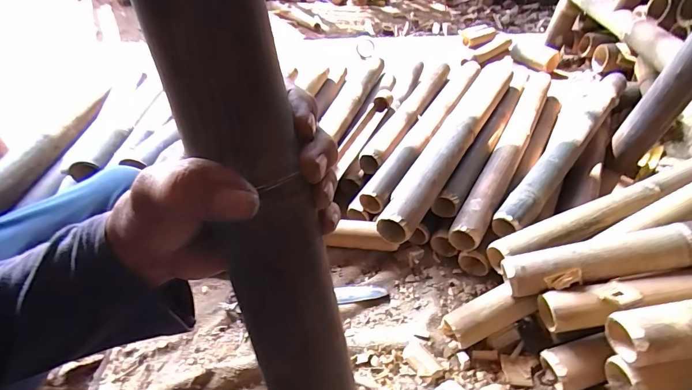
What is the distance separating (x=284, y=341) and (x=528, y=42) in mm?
1426

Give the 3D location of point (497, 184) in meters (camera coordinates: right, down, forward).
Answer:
(0.285, -0.019, 0.687)

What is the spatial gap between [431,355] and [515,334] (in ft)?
0.440

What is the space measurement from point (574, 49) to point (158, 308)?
1394 millimetres

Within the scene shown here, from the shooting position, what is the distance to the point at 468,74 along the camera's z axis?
1064 millimetres

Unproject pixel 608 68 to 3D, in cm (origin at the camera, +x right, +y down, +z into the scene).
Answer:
(77.6, -37.5, 108.4)

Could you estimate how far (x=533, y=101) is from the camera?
93.7 centimetres

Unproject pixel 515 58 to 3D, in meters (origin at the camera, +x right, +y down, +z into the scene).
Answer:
(0.600, -0.484, 1.298)

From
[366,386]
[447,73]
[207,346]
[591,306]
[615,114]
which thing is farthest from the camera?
[447,73]

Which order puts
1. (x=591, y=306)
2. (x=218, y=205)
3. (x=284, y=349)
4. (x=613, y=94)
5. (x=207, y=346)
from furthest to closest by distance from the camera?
1. (x=613, y=94)
2. (x=207, y=346)
3. (x=591, y=306)
4. (x=284, y=349)
5. (x=218, y=205)

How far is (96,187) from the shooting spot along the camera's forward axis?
446 mm

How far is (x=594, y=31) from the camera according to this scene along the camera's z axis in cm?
116.8

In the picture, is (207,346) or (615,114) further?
(615,114)

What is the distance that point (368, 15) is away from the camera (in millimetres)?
2265

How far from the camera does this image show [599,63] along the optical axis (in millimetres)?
1106

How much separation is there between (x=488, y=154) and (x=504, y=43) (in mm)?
809

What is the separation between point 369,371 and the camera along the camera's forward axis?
1.799ft

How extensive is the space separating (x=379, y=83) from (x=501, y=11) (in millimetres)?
1481

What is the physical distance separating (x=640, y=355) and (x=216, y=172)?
48.8 cm

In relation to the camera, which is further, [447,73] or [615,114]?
[447,73]

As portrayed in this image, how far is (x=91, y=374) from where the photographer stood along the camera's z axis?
569 mm

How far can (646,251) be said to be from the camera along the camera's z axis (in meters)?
0.482

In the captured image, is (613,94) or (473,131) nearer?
(473,131)
